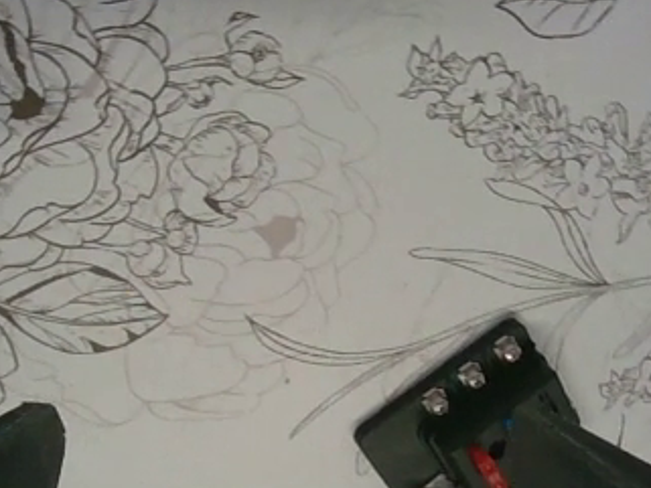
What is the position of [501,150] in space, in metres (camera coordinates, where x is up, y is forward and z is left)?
(0.029, 0.254, -0.055)

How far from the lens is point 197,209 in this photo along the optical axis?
8.77 inches

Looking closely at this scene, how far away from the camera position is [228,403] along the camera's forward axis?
0.247 m

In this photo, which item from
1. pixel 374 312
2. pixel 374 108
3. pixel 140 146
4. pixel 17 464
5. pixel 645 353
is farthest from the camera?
pixel 645 353

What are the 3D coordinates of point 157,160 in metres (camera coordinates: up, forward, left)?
(0.022, 0.214, 0.045)

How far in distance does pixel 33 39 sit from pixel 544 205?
0.165 m

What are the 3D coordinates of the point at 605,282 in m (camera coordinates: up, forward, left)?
(-0.014, 0.289, -0.100)

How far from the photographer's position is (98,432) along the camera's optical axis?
0.765ft

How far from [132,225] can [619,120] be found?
16.0 cm

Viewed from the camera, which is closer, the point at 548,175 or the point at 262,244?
the point at 262,244

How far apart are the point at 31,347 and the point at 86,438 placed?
0.115 feet

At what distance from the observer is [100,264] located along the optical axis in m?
0.217

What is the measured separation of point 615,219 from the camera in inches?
11.05

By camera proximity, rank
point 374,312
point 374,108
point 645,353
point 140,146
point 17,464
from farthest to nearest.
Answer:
point 645,353, point 374,312, point 374,108, point 140,146, point 17,464

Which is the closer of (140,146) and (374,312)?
(140,146)

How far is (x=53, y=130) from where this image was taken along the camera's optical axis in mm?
201

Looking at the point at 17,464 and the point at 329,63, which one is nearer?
the point at 17,464

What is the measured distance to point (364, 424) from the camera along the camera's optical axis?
27.0 cm

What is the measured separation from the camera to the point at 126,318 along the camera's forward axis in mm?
225

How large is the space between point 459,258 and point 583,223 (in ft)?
0.157

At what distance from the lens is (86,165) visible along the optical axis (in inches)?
8.16

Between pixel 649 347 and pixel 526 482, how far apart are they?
0.641 feet

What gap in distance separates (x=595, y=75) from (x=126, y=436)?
0.184 meters
